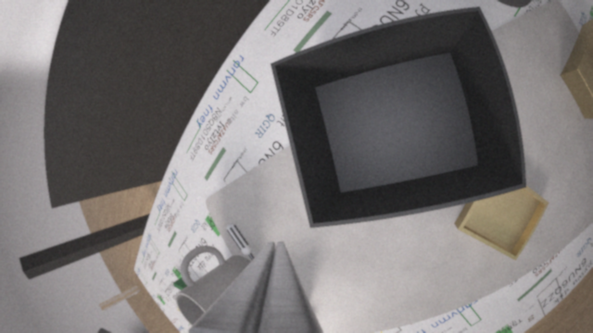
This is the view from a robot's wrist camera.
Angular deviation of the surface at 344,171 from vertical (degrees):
90°
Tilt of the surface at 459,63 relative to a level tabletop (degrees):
89°
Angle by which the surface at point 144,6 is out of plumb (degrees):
0°
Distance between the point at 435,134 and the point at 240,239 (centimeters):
25 cm
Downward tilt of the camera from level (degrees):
65°
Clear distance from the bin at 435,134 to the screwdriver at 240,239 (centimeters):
14 cm
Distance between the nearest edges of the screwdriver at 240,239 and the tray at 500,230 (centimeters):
23 cm
